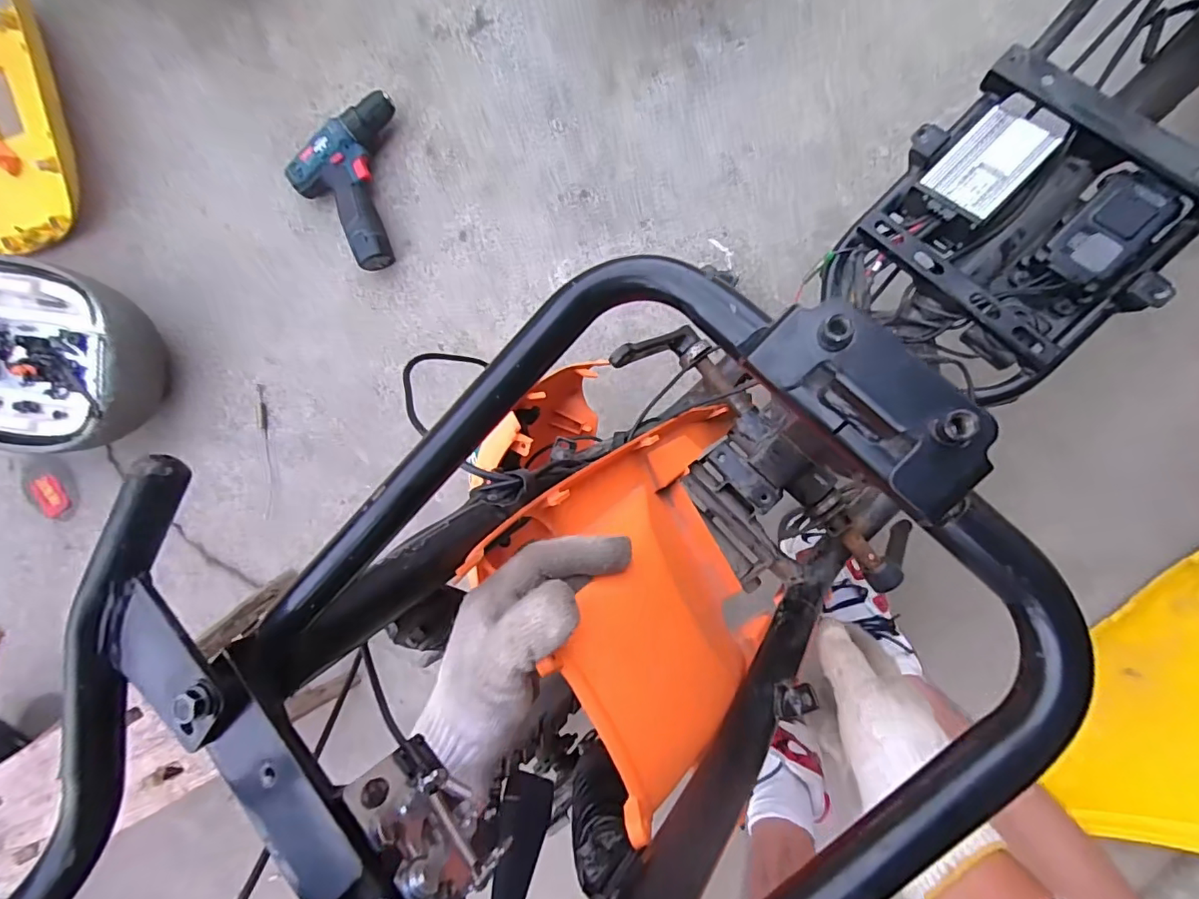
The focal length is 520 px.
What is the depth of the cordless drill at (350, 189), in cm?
74.6
